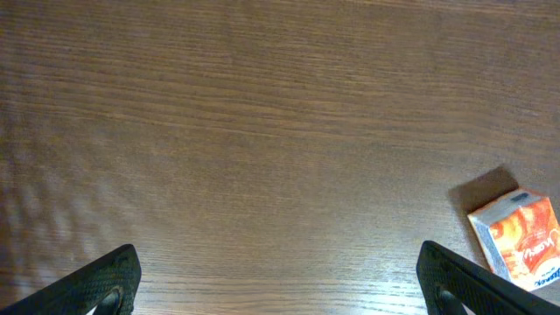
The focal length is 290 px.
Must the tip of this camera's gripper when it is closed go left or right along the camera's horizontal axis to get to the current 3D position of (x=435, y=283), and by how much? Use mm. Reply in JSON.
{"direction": "right", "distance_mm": 47}

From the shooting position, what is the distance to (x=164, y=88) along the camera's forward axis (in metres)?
0.225

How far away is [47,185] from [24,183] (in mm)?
20

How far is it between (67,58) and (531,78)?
366 millimetres

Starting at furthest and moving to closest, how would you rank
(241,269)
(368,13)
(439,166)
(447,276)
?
(241,269) → (439,166) → (368,13) → (447,276)

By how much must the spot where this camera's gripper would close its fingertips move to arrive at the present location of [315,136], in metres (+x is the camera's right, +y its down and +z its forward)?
(0.029, -0.052, 0.138)

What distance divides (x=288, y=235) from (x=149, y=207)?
125 millimetres

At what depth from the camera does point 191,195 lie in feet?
0.803

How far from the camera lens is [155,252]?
257mm

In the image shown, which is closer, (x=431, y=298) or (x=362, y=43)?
(x=431, y=298)

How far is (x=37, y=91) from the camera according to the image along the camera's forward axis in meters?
0.226

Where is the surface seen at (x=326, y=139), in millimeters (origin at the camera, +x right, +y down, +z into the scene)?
(38, -15, 234)

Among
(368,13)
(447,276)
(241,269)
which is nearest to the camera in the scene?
(447,276)

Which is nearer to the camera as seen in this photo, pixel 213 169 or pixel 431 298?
pixel 431 298

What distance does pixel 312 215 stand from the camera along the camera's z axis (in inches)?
9.79

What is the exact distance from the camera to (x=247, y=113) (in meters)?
0.229

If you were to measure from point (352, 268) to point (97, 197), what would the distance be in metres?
0.235

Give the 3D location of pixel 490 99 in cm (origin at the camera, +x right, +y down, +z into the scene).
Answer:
(16.9, -4.7, 22.6)

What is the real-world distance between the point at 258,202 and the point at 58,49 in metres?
0.199

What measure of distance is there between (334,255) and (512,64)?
0.698 ft

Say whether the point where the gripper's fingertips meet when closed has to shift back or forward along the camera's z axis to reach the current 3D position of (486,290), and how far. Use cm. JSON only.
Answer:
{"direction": "back", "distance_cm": 2.9}

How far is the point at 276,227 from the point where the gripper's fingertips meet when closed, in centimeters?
15.9

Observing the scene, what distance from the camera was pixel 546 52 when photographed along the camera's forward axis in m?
0.218

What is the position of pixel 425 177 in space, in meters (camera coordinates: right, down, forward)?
(0.123, 0.016, 0.241)

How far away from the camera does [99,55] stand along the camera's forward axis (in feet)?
0.720

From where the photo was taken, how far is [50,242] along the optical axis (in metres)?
0.256
